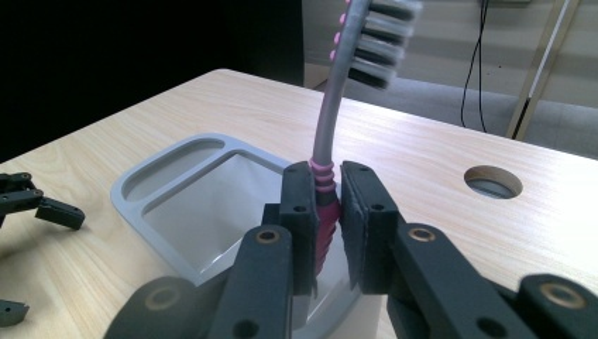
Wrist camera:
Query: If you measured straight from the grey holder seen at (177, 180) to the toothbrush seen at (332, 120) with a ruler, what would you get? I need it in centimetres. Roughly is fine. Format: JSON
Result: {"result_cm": 11}
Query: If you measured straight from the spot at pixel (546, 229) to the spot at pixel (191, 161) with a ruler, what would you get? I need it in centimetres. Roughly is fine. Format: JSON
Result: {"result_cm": 28}
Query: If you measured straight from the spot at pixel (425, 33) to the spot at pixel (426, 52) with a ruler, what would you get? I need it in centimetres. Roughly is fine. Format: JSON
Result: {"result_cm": 8}
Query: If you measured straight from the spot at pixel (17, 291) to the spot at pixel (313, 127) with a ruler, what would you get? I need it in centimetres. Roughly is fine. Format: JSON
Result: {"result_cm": 35}
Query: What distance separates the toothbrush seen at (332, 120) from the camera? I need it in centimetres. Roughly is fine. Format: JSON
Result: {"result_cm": 9}
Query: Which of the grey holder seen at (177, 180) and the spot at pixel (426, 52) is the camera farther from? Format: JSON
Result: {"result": "spot at pixel (426, 52)"}
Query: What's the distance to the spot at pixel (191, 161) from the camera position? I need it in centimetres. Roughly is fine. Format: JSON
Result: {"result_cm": 21}
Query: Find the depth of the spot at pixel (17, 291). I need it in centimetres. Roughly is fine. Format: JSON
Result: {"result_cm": 27}
